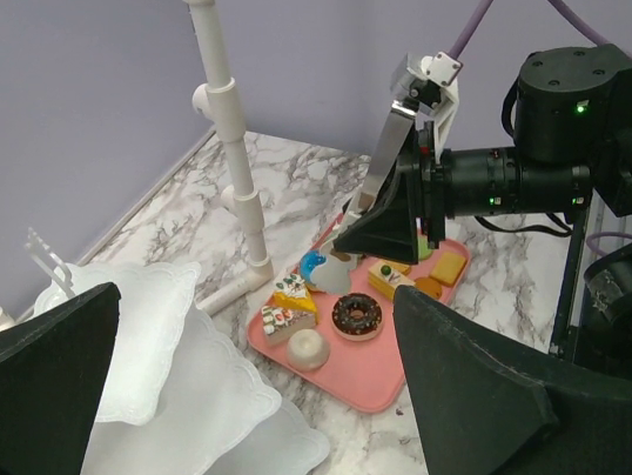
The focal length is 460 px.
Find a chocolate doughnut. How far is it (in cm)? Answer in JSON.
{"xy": [357, 313], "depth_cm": 62.1}
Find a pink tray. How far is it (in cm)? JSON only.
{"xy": [362, 372], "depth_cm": 58.6}
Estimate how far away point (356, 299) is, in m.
0.631
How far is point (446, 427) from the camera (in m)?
0.104
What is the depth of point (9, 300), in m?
0.722
